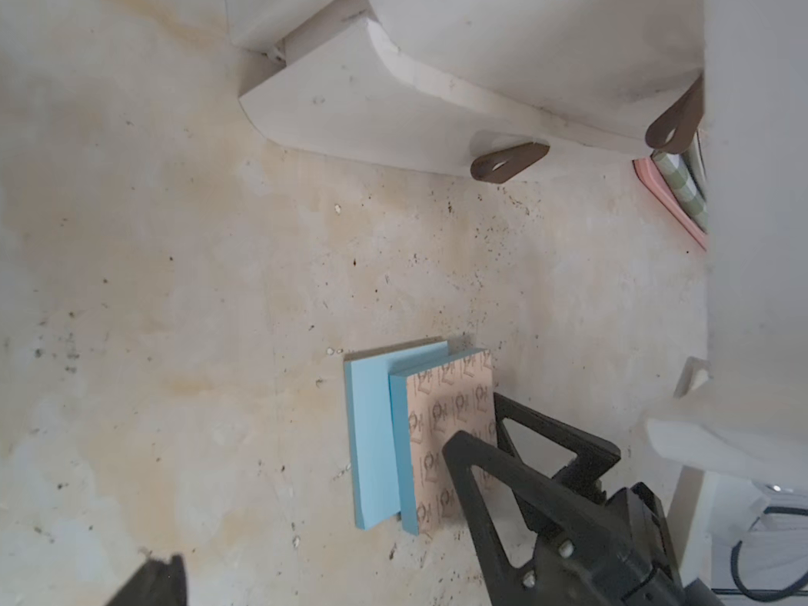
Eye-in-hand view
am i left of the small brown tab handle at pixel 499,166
yes

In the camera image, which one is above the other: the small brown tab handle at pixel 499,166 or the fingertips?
The small brown tab handle at pixel 499,166 appears above the fingertips in the camera image.

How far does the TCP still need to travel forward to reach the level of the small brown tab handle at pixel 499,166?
That'd be 19.7 centimeters.

